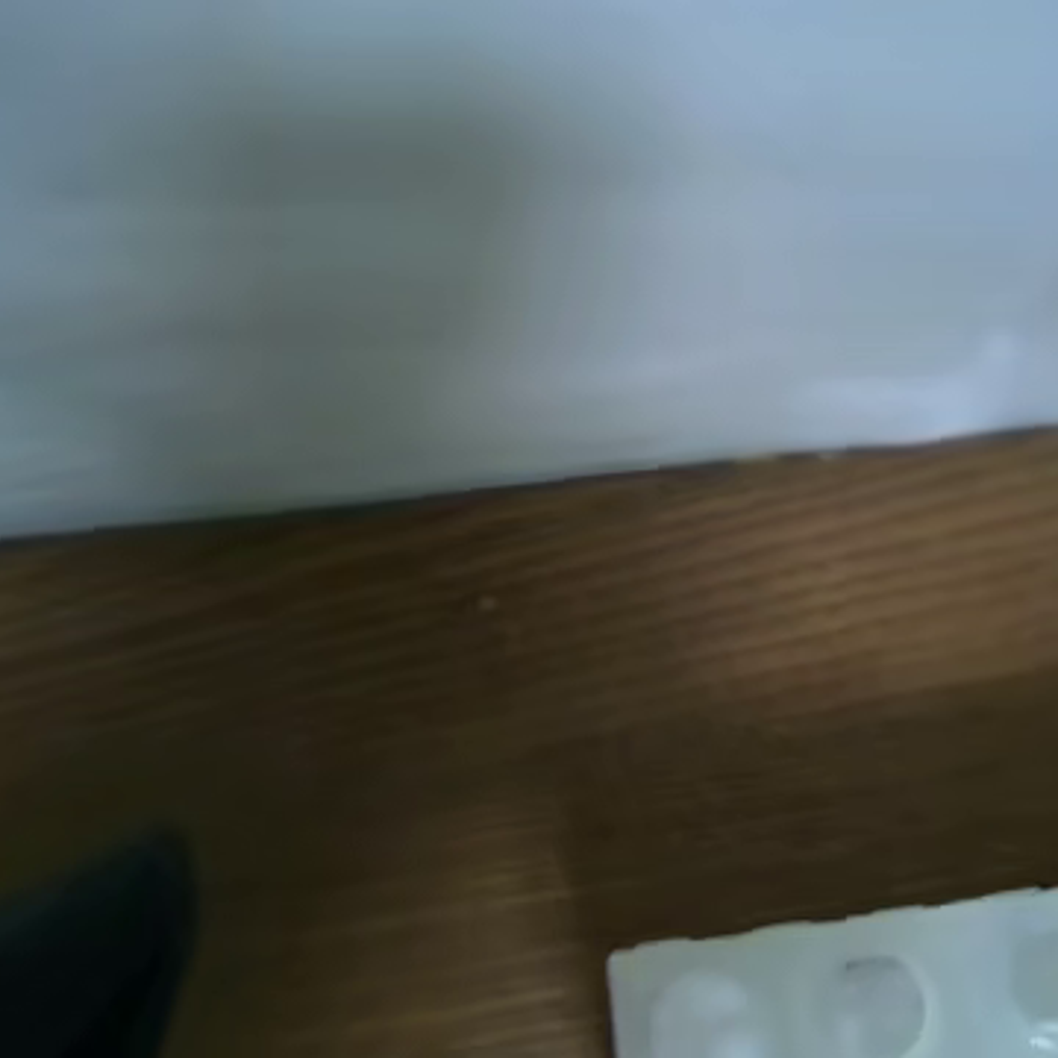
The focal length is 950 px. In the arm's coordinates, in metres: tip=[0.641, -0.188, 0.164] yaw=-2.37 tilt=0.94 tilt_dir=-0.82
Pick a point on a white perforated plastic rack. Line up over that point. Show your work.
White perforated plastic rack: pixel (956, 980)
Going straight down, the gripper lands at: (626, 941)
Gap right in the picture ~ 0.059 m
Gap up in the picture ~ -0.004 m
Picture right, in the arm's axes = (cos(yaw), sin(yaw)) = (cos(-2.37), sin(-2.37)) = (-0.717, -0.697)
Picture up, in the arm's axes = (-sin(yaw), cos(yaw)) = (0.697, -0.717)
Move = gap right * picture right + gap up * picture up = 0.059 * (-0.717, -0.697) + (-0.004) * (0.697, -0.717) = (-0.045, -0.038) m
Target = tip + move = (0.641, -0.188) + (-0.045, -0.038) = (0.596, -0.226) m
Length of the move = sqrt((-0.045)**2 + (-0.038)**2) = 0.059 m
Lined up to begin with (within 0.02 m)? 0.059 >= 0.02, so no
